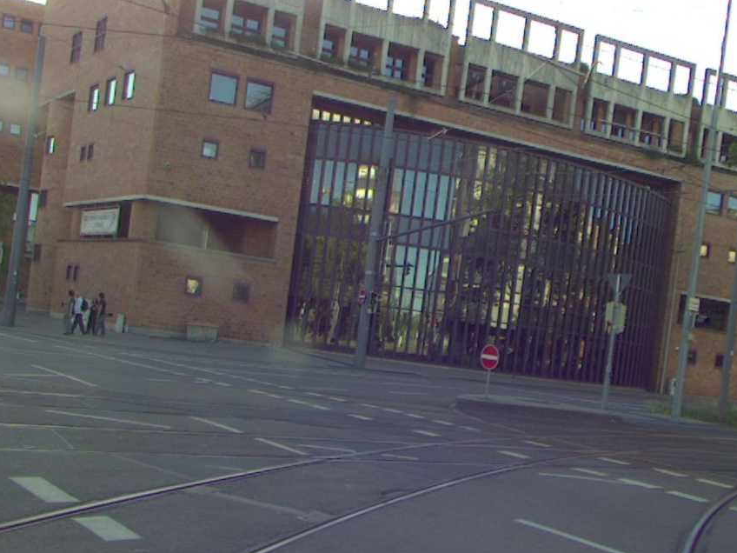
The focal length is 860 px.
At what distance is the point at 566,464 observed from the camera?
12.4 meters

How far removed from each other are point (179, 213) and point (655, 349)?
30.1 m

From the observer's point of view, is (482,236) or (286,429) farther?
(482,236)

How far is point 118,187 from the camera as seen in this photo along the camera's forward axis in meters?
45.2

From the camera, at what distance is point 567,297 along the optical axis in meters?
47.4

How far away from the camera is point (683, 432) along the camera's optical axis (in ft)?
75.2

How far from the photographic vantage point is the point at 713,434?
23.4 metres

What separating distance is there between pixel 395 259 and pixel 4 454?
123 feet

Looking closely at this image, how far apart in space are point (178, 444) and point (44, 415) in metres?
2.07

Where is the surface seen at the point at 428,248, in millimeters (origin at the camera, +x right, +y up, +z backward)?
(3120, 1398, -45110)

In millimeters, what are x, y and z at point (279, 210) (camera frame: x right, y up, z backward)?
(-4572, 3184, -44697)

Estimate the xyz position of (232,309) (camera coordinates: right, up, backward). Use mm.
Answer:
(-6889, -1671, -43779)

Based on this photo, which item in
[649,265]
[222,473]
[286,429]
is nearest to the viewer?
[222,473]

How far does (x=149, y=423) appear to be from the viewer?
35.8 ft

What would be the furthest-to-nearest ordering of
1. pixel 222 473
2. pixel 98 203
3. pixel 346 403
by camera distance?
pixel 98 203, pixel 346 403, pixel 222 473

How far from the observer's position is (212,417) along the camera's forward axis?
41.4 ft

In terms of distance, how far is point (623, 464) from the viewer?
1333cm

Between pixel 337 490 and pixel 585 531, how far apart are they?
91.4 inches

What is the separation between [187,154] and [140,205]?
3.50 m

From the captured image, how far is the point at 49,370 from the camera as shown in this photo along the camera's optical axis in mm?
16571

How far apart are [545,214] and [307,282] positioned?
13.4m

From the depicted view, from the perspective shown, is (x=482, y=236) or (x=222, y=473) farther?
(x=482, y=236)

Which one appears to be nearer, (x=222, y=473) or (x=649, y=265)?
(x=222, y=473)
